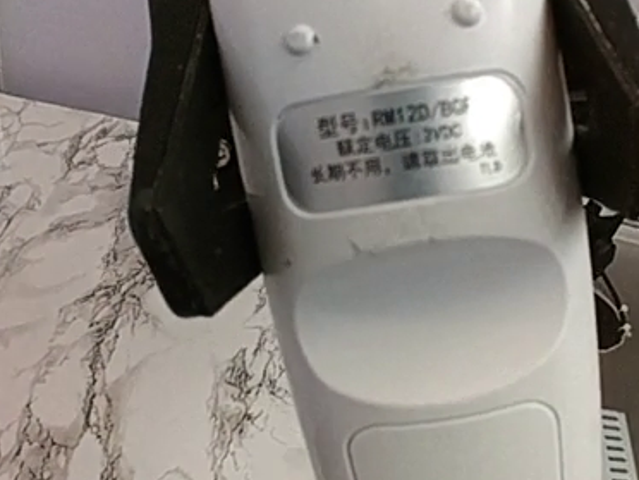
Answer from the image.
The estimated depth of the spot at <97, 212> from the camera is 57.5cm.
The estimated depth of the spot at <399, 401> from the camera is 8.0cm.
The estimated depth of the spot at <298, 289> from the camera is 8.4cm.
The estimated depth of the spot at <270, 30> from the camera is 7.6cm.
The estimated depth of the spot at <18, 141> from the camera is 64.6cm.
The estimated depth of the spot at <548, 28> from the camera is 7.1cm.
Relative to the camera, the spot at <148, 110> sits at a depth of 7.1cm.
